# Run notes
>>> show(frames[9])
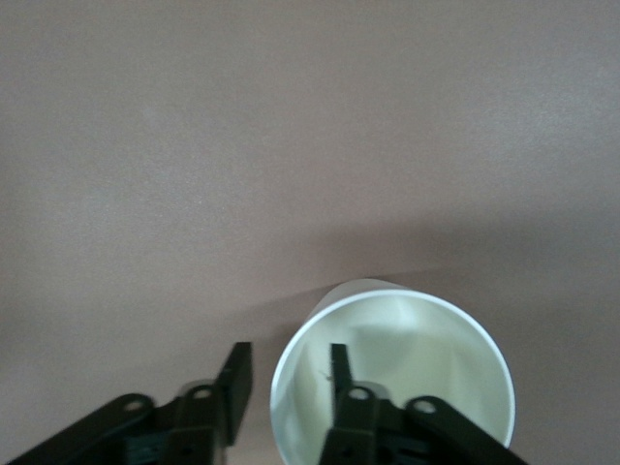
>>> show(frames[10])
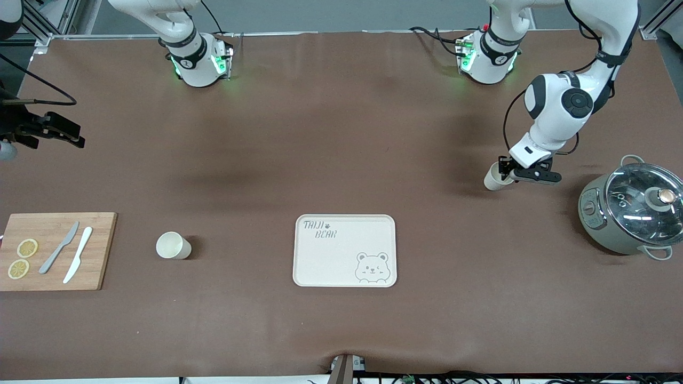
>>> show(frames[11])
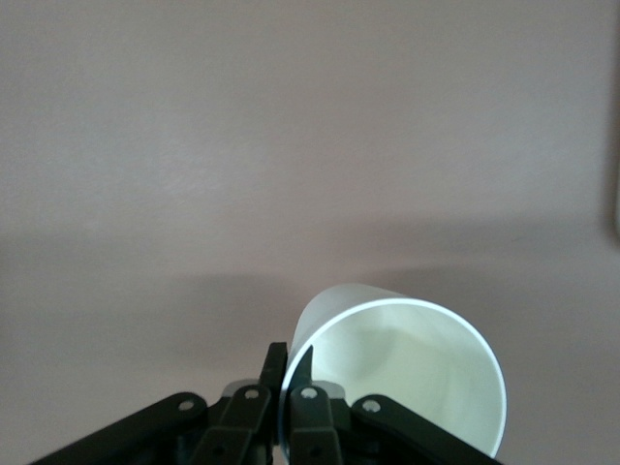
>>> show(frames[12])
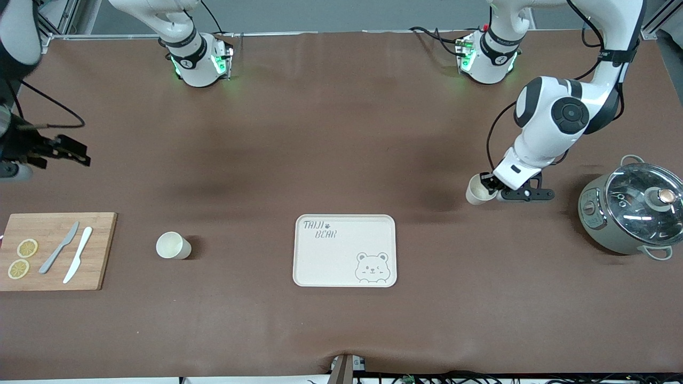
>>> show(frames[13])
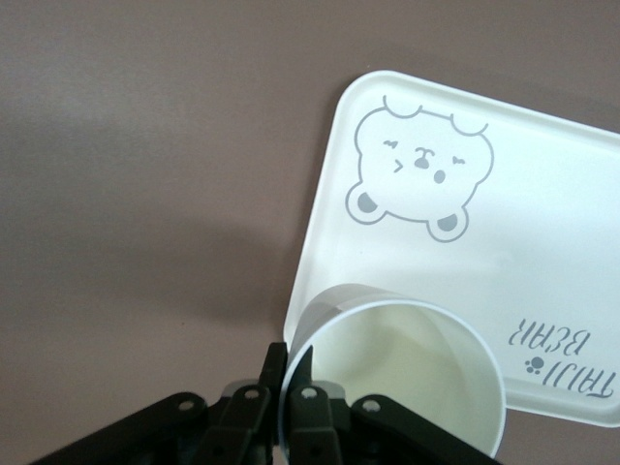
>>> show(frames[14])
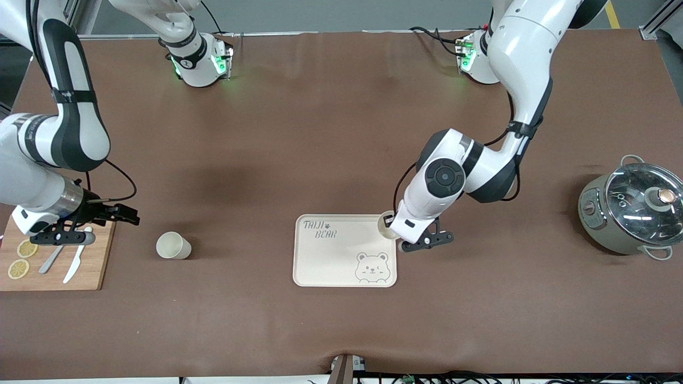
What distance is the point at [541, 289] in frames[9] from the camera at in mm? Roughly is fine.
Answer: Approx. 196 mm
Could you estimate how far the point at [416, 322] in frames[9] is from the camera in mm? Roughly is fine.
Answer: Approx. 193 mm
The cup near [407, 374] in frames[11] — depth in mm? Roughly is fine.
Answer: Approx. 184 mm
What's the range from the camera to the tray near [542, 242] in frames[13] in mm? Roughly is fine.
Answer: Approx. 283 mm
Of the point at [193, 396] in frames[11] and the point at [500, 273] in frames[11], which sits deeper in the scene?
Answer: The point at [500, 273] in frames[11]
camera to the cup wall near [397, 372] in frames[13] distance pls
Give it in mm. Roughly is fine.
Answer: Approx. 192 mm
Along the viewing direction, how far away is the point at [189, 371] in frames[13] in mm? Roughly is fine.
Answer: Approx. 290 mm
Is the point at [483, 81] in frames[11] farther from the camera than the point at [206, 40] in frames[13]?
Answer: Yep
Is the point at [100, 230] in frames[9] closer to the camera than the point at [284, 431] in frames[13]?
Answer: Nope
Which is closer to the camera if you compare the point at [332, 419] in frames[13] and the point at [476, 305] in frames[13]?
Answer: The point at [332, 419] in frames[13]
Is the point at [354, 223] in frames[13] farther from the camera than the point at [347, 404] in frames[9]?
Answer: Yep
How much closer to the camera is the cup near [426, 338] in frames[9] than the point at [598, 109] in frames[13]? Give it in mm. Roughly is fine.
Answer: 83 mm
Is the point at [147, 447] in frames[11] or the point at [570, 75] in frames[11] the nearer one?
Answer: The point at [147, 447] in frames[11]
